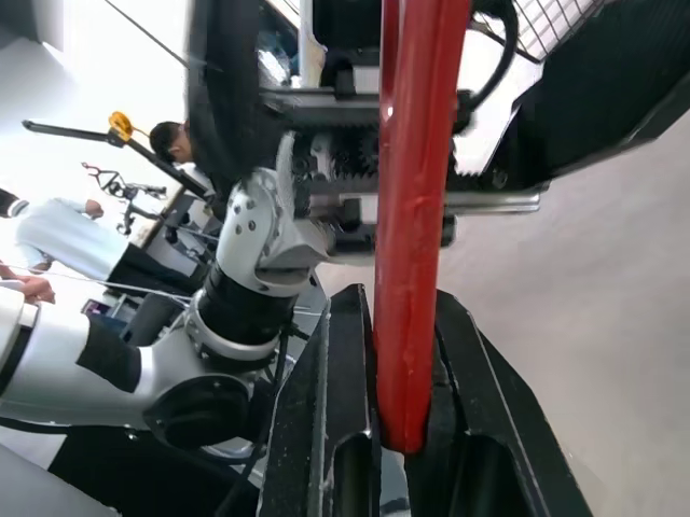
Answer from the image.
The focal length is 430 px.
Prompt: What distance separates the point at (534, 415) from the camera? A rough figure will do.
Response: Around 6 cm

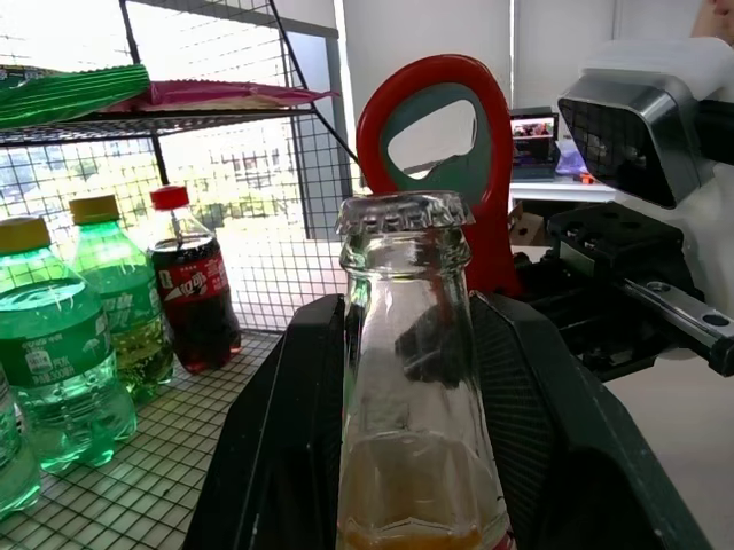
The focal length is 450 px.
Prompt: What distance separates the point at (126, 350) from the camera? A rough figure will do.
Response: Around 34 cm

